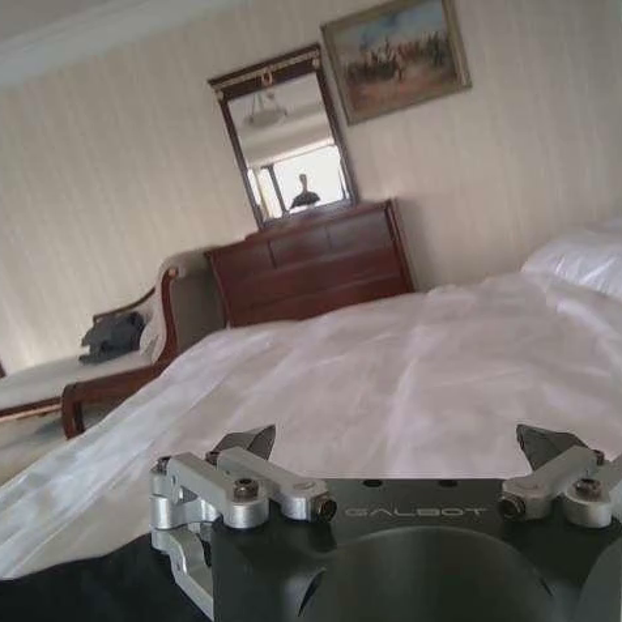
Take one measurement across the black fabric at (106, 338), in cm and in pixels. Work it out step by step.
Actual size ≈ 40.4 cm
Opposite edges: (83, 345), (143, 328)
Apparent size = √((143 − 83)² + (345 − 328)²) = 62 px
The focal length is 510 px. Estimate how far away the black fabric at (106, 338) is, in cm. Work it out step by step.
Depth = focal length × actual size ÷ apparent size = 510 × 40.4 ÷ 62 = 332.3 cm
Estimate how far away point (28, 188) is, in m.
3.51
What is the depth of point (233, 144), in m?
3.25
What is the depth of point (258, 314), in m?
3.06
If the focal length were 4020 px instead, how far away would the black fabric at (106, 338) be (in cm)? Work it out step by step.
Depth = focal length × actual size ÷ apparent size = 4020 × 40.4 ÷ 62 = 2619.5 cm
